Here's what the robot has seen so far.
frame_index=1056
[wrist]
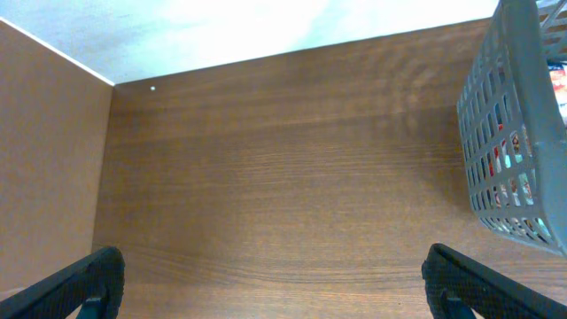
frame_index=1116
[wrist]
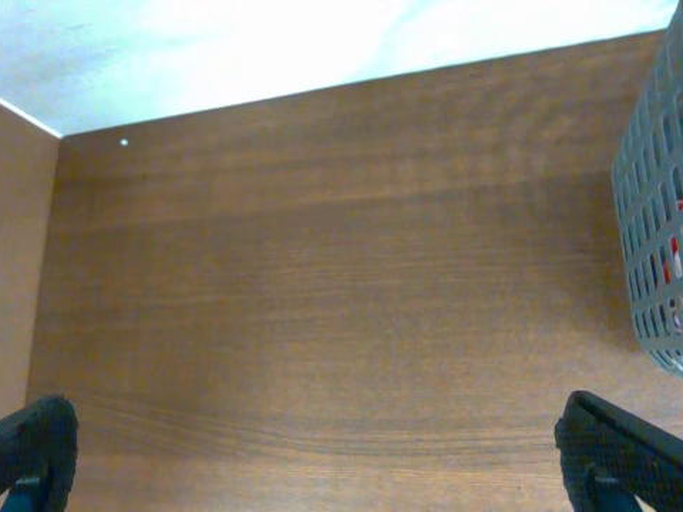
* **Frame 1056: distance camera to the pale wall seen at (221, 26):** 0.487 meters
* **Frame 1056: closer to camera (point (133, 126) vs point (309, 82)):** point (309, 82)
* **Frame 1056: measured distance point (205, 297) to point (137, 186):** 0.262 meters
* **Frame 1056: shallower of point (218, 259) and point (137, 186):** point (218, 259)
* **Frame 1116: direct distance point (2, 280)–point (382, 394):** 0.489 meters
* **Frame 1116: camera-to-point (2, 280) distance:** 0.567 meters
